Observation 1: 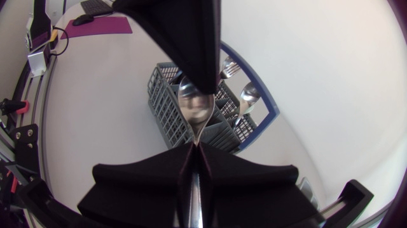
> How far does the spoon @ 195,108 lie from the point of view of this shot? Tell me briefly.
The spoon @ 195,108 sits 111 millimetres from the camera.
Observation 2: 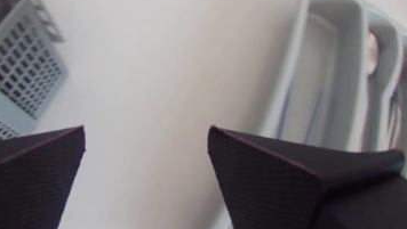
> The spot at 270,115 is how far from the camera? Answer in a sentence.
The camera sees the spot at 270,115 at a depth of 201 millimetres.
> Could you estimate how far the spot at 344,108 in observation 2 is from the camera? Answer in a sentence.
From where the picture was taken, the spot at 344,108 in observation 2 is about 233 millimetres away.
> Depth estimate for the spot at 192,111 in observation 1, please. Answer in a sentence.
The spot at 192,111 in observation 1 is at a depth of 111 millimetres.
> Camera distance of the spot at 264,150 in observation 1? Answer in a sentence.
The range from the camera to the spot at 264,150 in observation 1 is 430 millimetres.
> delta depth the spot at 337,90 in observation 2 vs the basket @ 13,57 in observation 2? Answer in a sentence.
Relative to the basket @ 13,57 in observation 2, the spot at 337,90 in observation 2 is further back by 117 millimetres.
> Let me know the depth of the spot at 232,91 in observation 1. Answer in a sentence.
The distance from the camera to the spot at 232,91 in observation 1 is 573 millimetres.
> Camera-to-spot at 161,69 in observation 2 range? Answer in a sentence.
Relative to the camera, the spot at 161,69 in observation 2 sits at a depth of 255 millimetres.
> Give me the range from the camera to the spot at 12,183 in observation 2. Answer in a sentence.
In camera coordinates, the spot at 12,183 in observation 2 has a depth of 58 millimetres.
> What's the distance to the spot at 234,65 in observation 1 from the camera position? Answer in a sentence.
The scene depth at the spot at 234,65 in observation 1 is 321 millimetres.
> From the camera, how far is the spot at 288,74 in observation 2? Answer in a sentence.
The depth of the spot at 288,74 in observation 2 is 213 millimetres.
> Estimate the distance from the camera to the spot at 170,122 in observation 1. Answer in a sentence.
The z-distance from the camera to the spot at 170,122 in observation 1 is 267 millimetres.
